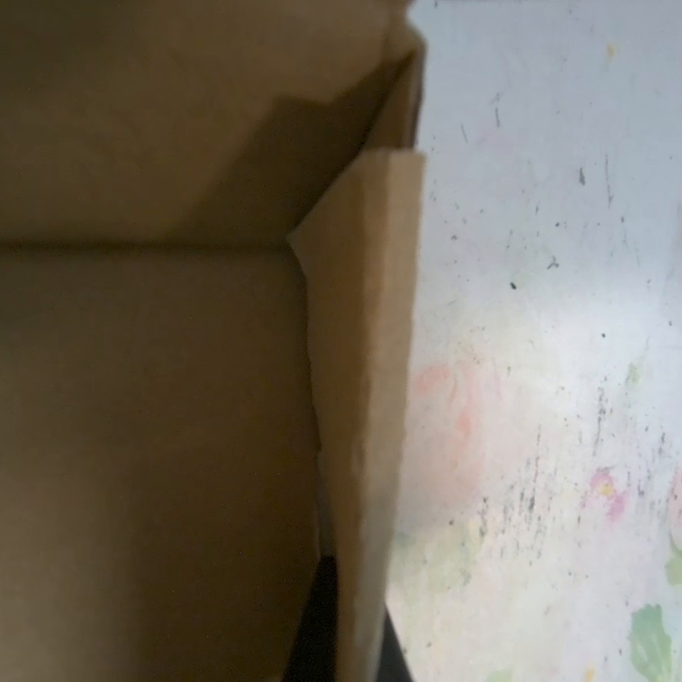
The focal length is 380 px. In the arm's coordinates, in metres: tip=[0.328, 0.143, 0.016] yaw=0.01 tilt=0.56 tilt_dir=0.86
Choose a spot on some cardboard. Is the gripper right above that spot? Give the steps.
Cardboard: at (71, 436)
Where the gripper would land: (325, 560)
Error right in the picture ~ -0.054 m
Error up in the picture ~ 0.037 m
Picture right, in the arm's axes = (cos(yaw), sin(yaw)) = (cos(0.01), sin(0.01)) = (1.000, 0.010)
Picture up, in the arm's axes = (-sin(yaw), cos(yaw)) = (-0.010, 1.000)
Move = error right * picture right + error up * picture up = -0.054 * (1.000, 0.010) + 0.037 * (-0.010, 1.000) = (-0.054, 0.036) m
Target = tip + move = (0.328, 0.143) + (-0.054, 0.036) = (0.274, 0.179) m
Length of the move = sqrt((-0.054)**2 + 0.036**2) = 0.065 m
Lined up (within 0.02 m)? 0.065 >= 0.02, so no
